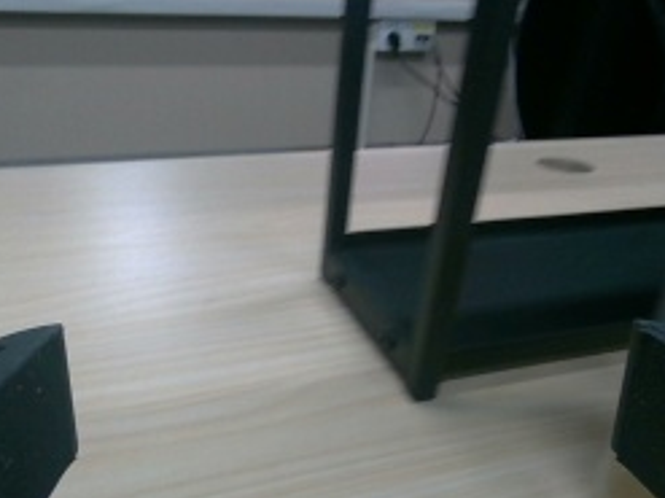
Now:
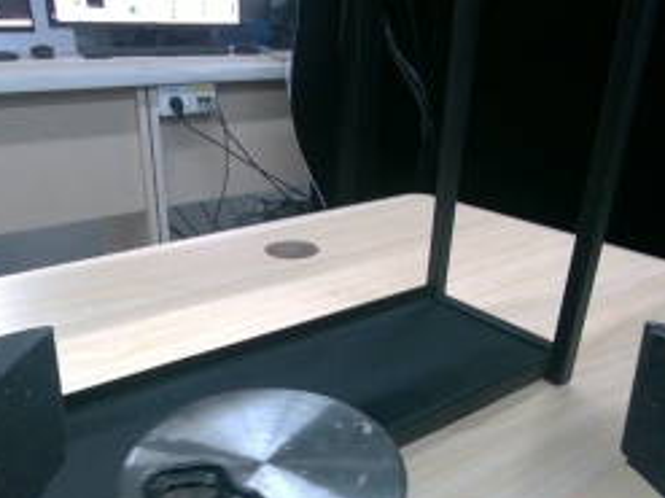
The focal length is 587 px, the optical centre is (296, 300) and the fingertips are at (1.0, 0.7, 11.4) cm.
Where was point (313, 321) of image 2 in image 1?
[627, 212]
